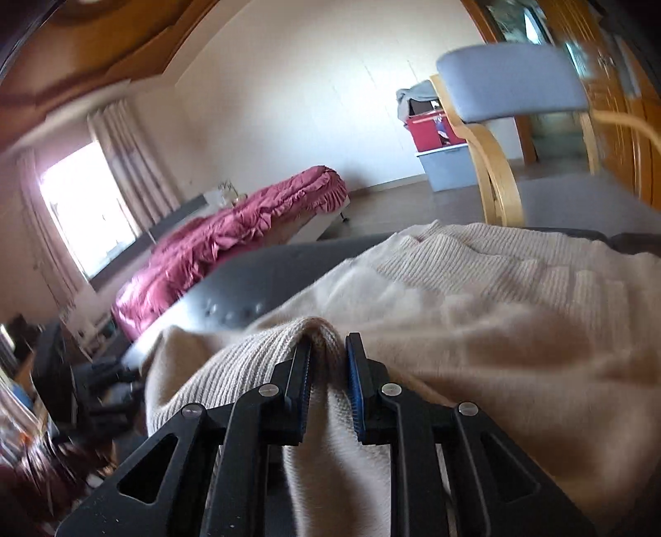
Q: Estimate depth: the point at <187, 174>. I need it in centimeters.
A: 289.1 centimeters
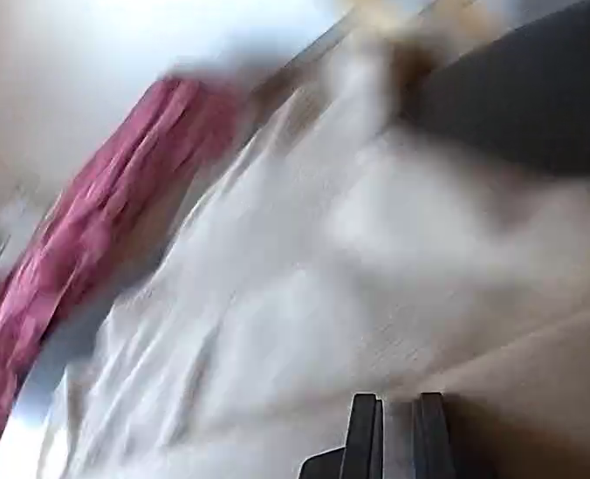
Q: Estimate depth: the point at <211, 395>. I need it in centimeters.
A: 20.6 centimeters
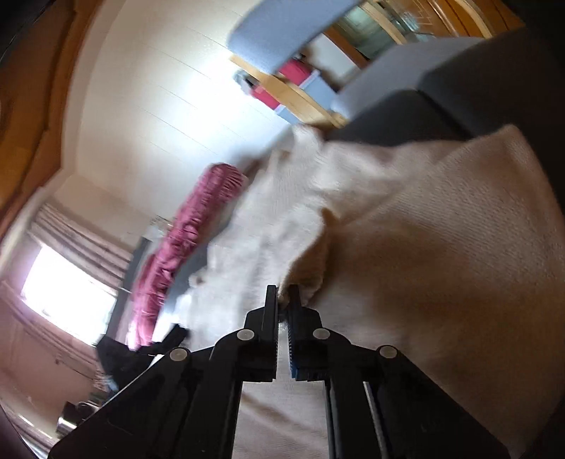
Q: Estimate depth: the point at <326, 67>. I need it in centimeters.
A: 170.3 centimeters
